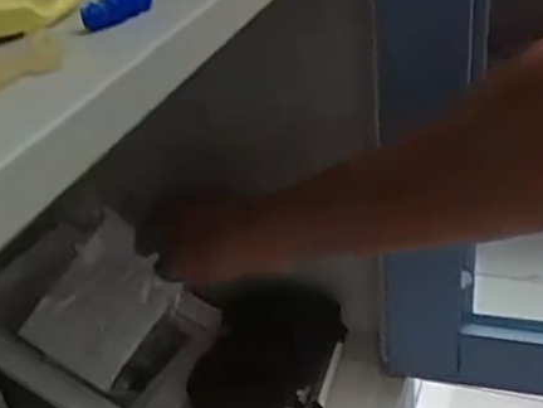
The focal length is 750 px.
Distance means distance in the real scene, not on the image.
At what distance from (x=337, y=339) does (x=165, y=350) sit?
0.16m

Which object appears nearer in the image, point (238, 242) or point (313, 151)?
point (238, 242)

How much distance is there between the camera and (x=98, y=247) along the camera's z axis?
2.110 ft

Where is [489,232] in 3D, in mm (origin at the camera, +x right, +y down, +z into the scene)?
(129, 17, 440)

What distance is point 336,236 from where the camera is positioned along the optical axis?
0.48m

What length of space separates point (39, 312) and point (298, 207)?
0.878 ft

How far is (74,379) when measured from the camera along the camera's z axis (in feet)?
2.04

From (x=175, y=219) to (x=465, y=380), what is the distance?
0.960 ft

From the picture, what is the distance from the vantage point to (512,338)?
0.61 meters

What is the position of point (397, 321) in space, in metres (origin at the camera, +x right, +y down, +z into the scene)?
(0.112, 0.104, 0.660)

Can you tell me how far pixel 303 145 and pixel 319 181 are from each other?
0.642 feet

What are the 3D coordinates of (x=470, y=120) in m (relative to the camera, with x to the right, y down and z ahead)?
(0.109, -0.046, 0.408)

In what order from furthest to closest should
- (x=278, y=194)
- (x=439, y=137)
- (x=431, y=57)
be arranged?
(x=431, y=57) → (x=278, y=194) → (x=439, y=137)

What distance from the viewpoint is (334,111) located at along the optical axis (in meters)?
0.65

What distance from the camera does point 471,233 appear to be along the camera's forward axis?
44.3 centimetres

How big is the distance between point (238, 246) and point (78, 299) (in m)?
0.20

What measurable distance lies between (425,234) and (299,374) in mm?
226

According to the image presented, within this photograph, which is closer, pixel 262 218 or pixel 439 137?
pixel 439 137

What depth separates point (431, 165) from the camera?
0.44 m

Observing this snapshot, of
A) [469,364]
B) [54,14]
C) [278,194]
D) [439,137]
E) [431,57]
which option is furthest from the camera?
[431,57]

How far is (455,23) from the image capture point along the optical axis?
0.85 meters

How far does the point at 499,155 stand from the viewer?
0.41 m

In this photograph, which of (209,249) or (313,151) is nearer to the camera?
(209,249)
